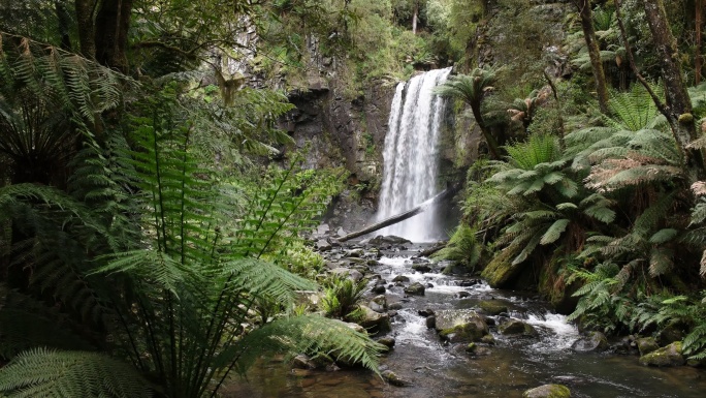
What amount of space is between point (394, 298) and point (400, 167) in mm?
11025

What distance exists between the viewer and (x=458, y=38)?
15.0 metres

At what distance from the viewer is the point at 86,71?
1.73 meters

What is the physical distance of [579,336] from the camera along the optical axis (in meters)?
5.32

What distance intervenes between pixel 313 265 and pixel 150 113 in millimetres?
5758

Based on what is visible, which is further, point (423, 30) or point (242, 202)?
point (423, 30)

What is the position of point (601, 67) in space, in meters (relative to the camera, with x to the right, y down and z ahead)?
(3.76, -1.98, 7.11)

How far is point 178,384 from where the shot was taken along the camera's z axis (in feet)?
5.86

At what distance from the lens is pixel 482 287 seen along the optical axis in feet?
25.9

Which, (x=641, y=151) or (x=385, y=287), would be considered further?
(x=385, y=287)

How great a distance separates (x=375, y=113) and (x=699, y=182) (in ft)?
53.3

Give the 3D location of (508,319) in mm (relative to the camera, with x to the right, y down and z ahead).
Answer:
(1975, 1536, 5973)

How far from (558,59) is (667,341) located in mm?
6962

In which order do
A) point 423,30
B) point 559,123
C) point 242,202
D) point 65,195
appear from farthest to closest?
point 423,30 > point 559,123 > point 242,202 > point 65,195

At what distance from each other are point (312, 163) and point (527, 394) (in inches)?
662

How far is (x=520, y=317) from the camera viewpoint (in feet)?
20.1

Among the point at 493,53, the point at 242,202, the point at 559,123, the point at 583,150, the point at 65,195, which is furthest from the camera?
the point at 493,53

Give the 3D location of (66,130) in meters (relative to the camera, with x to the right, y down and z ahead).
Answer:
(-1.21, -0.29, 1.99)

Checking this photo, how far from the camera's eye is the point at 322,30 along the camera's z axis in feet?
12.3

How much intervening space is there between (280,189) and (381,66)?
1943 cm

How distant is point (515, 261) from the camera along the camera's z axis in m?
7.24

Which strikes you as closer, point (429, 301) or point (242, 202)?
point (242, 202)

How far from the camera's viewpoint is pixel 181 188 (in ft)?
5.55
